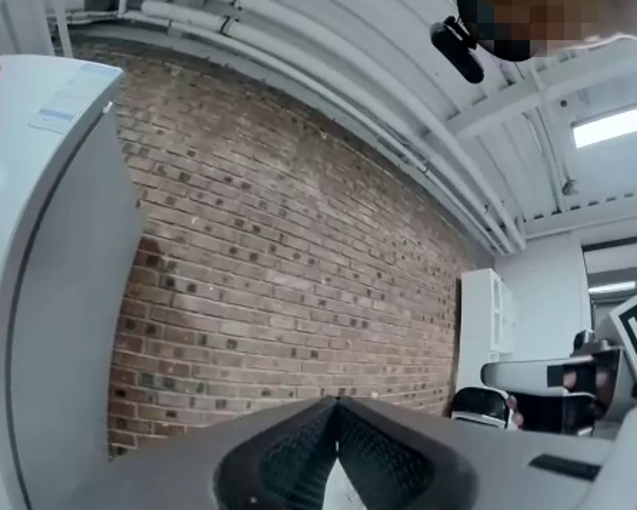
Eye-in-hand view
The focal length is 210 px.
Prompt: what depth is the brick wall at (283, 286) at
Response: About 908 mm from the camera.

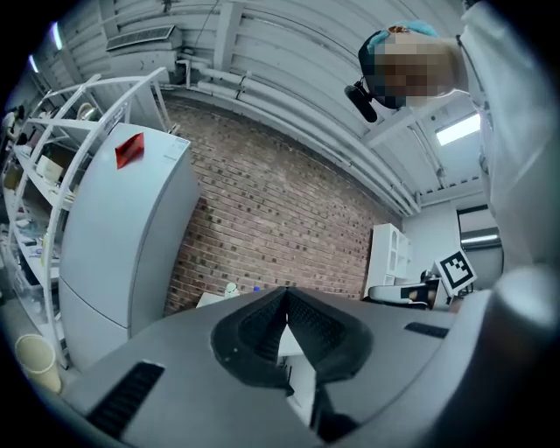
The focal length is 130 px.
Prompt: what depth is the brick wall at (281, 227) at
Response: About 1228 mm from the camera.

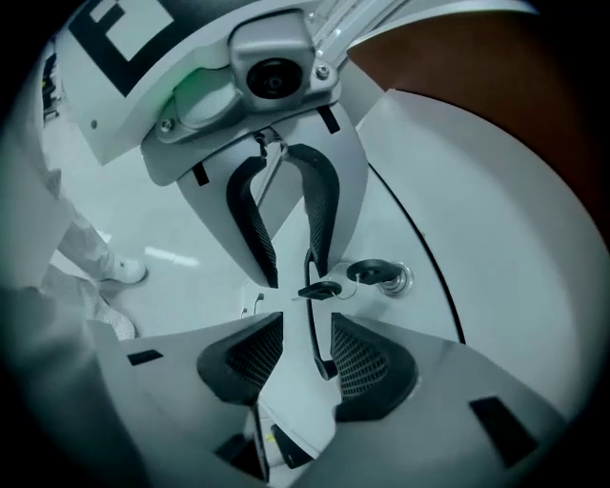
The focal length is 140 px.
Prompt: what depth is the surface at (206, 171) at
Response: About 79 mm from the camera.

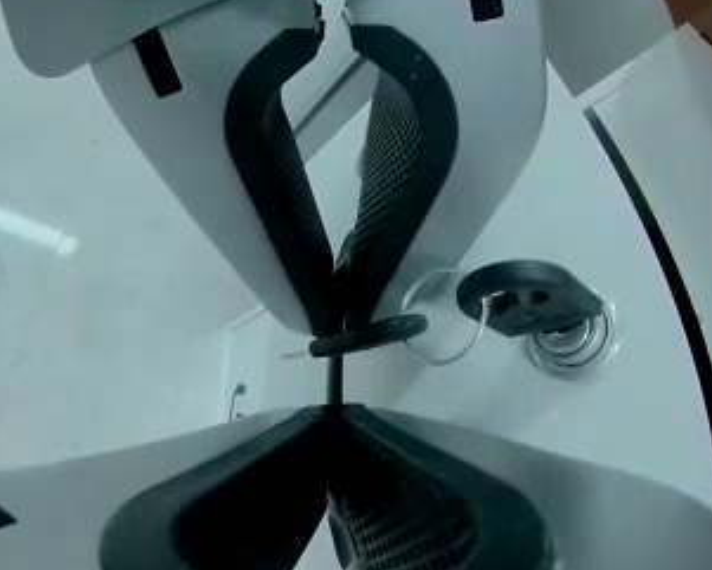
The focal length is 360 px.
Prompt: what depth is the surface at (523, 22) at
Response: About 82 mm from the camera.

